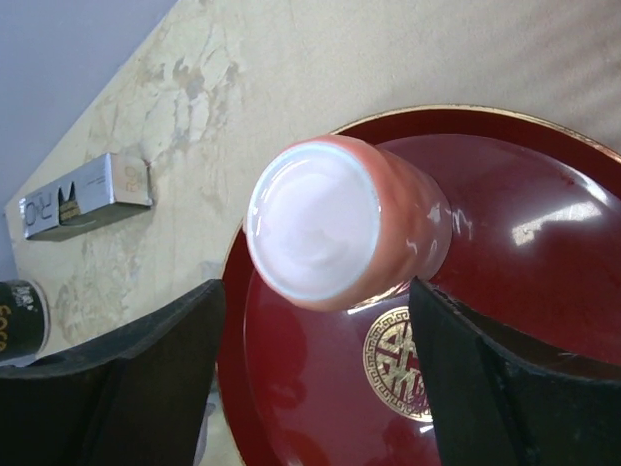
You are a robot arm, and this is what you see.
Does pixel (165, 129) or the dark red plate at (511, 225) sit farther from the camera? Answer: Pixel (165, 129).
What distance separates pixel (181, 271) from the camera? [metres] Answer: About 0.363 m.
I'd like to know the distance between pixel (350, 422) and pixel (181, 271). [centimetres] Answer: About 19.9 cm.
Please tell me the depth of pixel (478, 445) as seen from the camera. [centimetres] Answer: About 8.3 cm.
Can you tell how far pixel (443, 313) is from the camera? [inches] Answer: About 4.2 in.
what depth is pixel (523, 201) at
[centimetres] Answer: About 20.9 cm.
